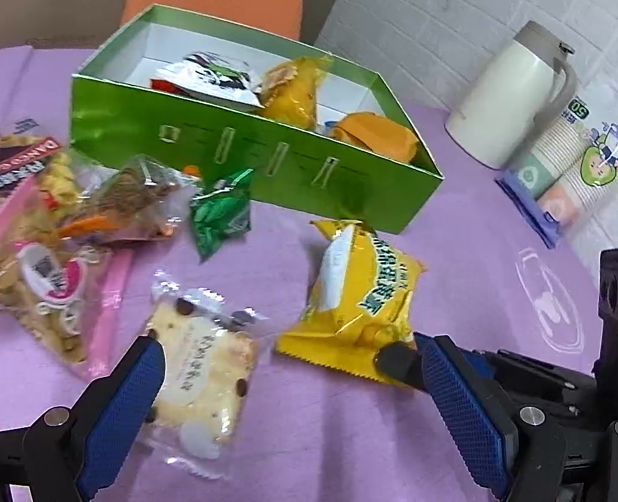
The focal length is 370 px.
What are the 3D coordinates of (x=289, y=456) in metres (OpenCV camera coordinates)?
(-0.009, 0.102, 0.163)

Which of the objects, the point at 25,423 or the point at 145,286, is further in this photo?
the point at 145,286

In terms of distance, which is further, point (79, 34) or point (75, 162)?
point (79, 34)

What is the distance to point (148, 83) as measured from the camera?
1.053 ft

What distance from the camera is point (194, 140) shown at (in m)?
0.224

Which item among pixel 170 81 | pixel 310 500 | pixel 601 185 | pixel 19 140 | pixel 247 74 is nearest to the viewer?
pixel 310 500

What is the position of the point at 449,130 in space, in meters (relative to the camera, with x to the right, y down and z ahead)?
(0.242, -0.203, 0.576)

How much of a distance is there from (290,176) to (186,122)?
83mm

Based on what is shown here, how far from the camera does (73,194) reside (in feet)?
0.595

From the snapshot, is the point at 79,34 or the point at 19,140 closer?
the point at 19,140

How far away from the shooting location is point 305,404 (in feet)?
0.607

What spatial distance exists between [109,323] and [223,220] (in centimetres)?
8.8

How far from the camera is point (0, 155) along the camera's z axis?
0.159m

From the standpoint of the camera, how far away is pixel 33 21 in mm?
458

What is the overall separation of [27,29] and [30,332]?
0.702 meters

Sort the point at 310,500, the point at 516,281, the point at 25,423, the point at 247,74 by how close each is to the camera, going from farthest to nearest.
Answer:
the point at 516,281, the point at 247,74, the point at 310,500, the point at 25,423

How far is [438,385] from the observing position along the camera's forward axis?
0.101 meters

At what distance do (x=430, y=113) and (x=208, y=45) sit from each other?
1.389ft

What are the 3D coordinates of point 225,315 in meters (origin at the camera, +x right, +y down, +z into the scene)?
(-0.042, 0.033, 0.184)

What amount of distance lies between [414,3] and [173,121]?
80.0 centimetres

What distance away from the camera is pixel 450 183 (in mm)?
442

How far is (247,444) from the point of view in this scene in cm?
15.8

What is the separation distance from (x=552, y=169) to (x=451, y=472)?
18.80 inches
